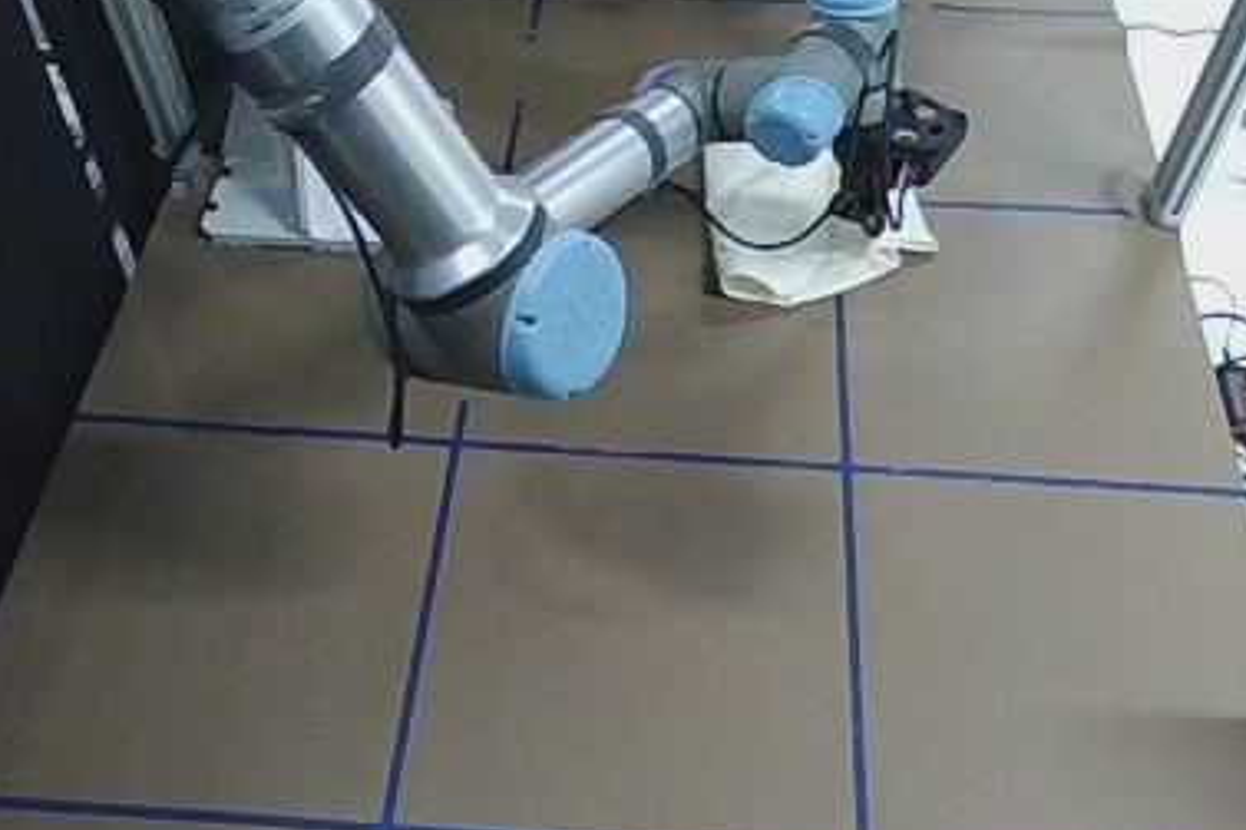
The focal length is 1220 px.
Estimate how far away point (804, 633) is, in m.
1.12
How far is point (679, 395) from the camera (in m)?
1.29
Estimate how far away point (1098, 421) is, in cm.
126.9
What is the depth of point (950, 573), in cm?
116.4
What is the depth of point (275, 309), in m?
1.36
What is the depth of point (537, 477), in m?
1.23
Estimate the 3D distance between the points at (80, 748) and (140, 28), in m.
0.76
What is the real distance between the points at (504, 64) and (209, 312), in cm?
53.5
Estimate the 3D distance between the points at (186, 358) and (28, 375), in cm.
15.6
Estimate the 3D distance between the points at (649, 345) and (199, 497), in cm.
49.2
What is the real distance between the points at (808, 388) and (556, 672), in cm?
42.1
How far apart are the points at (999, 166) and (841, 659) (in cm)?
72.4
